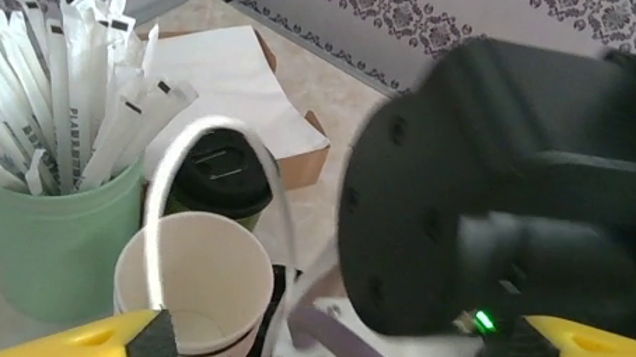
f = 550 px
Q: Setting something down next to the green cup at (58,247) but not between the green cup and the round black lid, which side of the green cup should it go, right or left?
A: Left
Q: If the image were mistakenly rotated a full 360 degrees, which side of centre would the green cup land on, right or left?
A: Left
